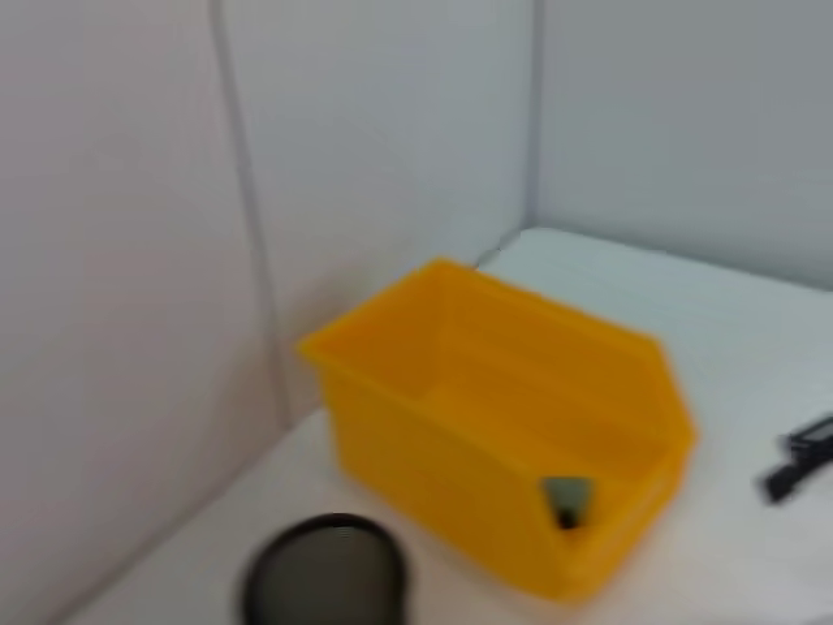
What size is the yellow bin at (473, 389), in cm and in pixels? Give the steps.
Real size: about 23.2 cm
Edges: (357, 309), (657, 513)
Size in the image = sqrt((657 - 357)^2 + (513 - 309)^2) = 363 px
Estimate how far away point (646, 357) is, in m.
0.490
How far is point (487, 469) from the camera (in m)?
0.438
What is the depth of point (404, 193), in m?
0.659
